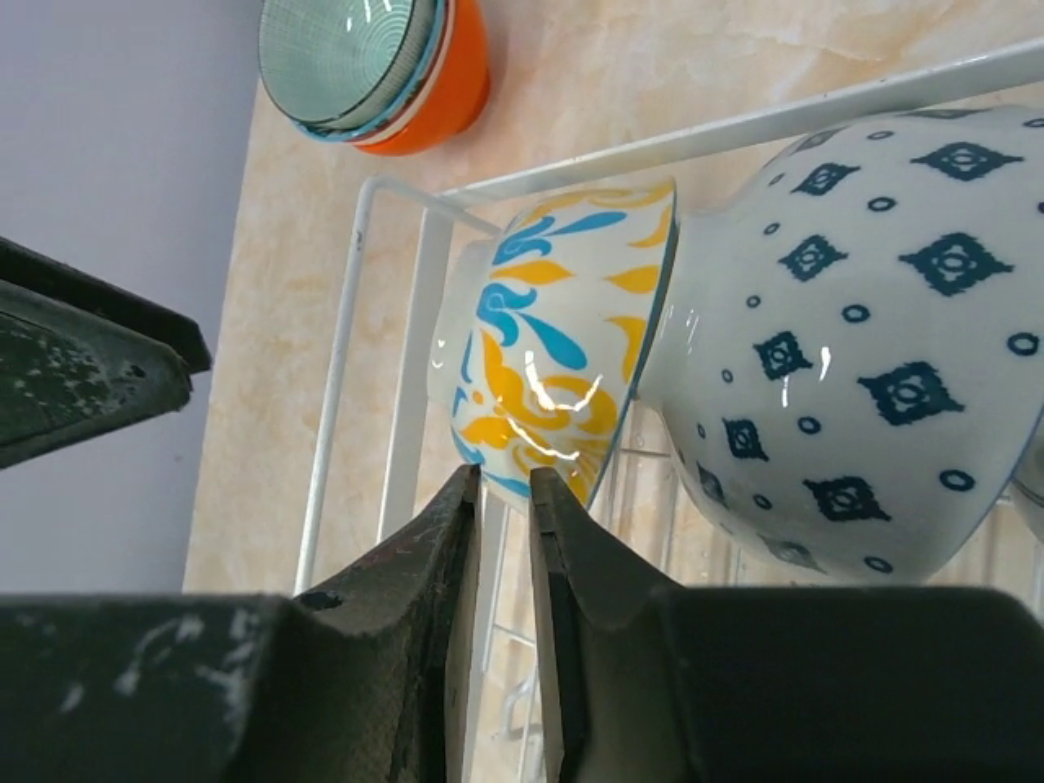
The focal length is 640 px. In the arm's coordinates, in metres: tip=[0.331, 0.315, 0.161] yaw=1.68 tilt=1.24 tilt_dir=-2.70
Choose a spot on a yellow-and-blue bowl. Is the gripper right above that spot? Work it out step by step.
Yellow-and-blue bowl: at (555, 367)
Spot straight below the gripper: (756, 510)
Error right in the picture: about 0.008 m (as if seen from straight overhead; perspective puts the point's pixel left of the landing spot)
Error up in the picture: about 0.028 m
Picture right, in the arm's axes = (cos(yaw), sin(yaw)) = (cos(1.68), sin(1.68)) = (-0.109, 0.994)
Picture up, in the arm's axes = (-sin(yaw), cos(yaw)) = (-0.994, -0.109)
Move = error right * picture right + error up * picture up = 0.008 * (-0.109, 0.994) + 0.028 * (-0.994, -0.109) = (-0.029, 0.005) m
Goal = tip + move = (0.331, 0.315) + (-0.029, 0.005) = (0.302, 0.320) m
Distance to move = sqrt((-0.029)^2 + 0.005^2) = 0.029 m
Lined up (within 0.02 m)? 0.029 >= 0.02, so no
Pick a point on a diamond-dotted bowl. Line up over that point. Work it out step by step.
Diamond-dotted bowl: at (847, 358)
Spot straight below the gripper: (756, 510)
Error right in the picture: about 0.074 m
Error up in the picture: about 0.016 m
Picture right, in the arm's axes = (cos(yaw), sin(yaw)) = (cos(1.68), sin(1.68)) = (-0.109, 0.994)
Picture up, in the arm's axes = (-sin(yaw), cos(yaw)) = (-0.994, -0.109)
Move = error right * picture right + error up * picture up = 0.074 * (-0.109, 0.994) + 0.016 * (-0.994, -0.109) = (-0.024, 0.072) m
Goal = tip + move = (0.331, 0.315) + (-0.024, 0.072) = (0.307, 0.387) m
Distance to move = sqrt((-0.024)^2 + 0.072^2) = 0.076 m
Lined up before moving (within 0.02 m)? 0.076 >= 0.02, so no
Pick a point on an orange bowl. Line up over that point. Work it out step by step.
Orange bowl: at (439, 82)
Spot straight below the gripper: (756, 510)
Error right in the picture: about -0.121 m
Error up in the picture: about 0.221 m
Picture right, in the arm's axes = (cos(yaw), sin(yaw)) = (cos(1.68), sin(1.68)) = (-0.109, 0.994)
Picture up, in the arm's axes = (-sin(yaw), cos(yaw)) = (-0.994, -0.109)
Move = error right * picture right + error up * picture up = -0.121 * (-0.109, 0.994) + 0.221 * (-0.994, -0.109) = (-0.206, -0.144) m
Goal = tip + move = (0.331, 0.315) + (-0.206, -0.144) = (0.125, 0.171) m
Distance to move = sqrt((-0.206)^2 + (-0.144)^2) = 0.251 m
Lined up before moving (within 0.02 m)? 0.251 >= 0.02, so no
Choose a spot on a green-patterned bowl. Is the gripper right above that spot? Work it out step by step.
Green-patterned bowl: at (351, 57)
Spot straight below the gripper: (756, 510)
Error right in the picture: about -0.179 m
Error up in the picture: about 0.260 m
Picture right, in the arm's axes = (cos(yaw), sin(yaw)) = (cos(1.68), sin(1.68)) = (-0.109, 0.994)
Picture up, in the arm's axes = (-sin(yaw), cos(yaw)) = (-0.994, -0.109)
Move = error right * picture right + error up * picture up = -0.179 * (-0.109, 0.994) + 0.260 * (-0.994, -0.109) = (-0.239, -0.206) m
Goal = tip + move = (0.331, 0.315) + (-0.239, -0.206) = (0.092, 0.109) m
Distance to move = sqrt((-0.239)^2 + (-0.206)^2) = 0.316 m
Lined up (within 0.02 m)? 0.316 >= 0.02, so no
